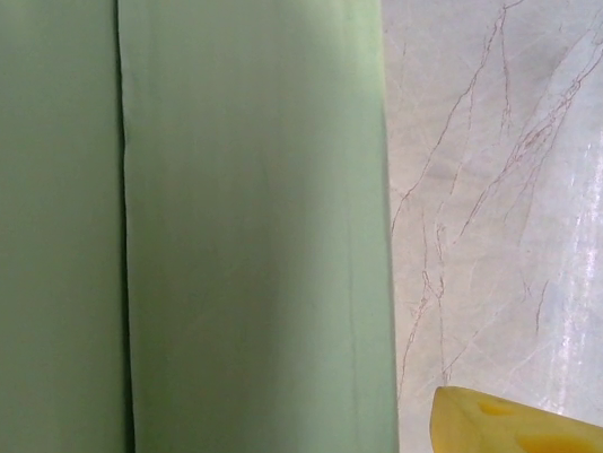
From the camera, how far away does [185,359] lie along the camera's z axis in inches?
2.23

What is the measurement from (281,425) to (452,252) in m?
0.120

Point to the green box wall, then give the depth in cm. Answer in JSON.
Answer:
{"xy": [171, 244], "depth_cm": 5.7}

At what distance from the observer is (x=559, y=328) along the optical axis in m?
0.155

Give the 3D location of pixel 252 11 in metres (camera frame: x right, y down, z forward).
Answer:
(-0.007, -0.029, 0.062)

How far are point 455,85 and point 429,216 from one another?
1.94 inches

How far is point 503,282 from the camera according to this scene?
15.8 centimetres

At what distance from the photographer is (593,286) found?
0.154 meters

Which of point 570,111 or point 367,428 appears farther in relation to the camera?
point 570,111

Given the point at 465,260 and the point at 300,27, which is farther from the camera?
the point at 465,260

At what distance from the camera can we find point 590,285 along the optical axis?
15.4 centimetres

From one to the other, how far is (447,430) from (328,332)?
42 millimetres

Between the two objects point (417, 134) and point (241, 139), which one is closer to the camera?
point (241, 139)

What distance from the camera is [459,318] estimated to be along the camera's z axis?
0.159 metres

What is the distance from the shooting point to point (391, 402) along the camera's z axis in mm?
61

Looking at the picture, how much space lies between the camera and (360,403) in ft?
0.195

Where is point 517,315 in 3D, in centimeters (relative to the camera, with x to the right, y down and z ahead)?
(7.7, 3.2, 15.7)

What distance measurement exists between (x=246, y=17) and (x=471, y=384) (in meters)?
0.146
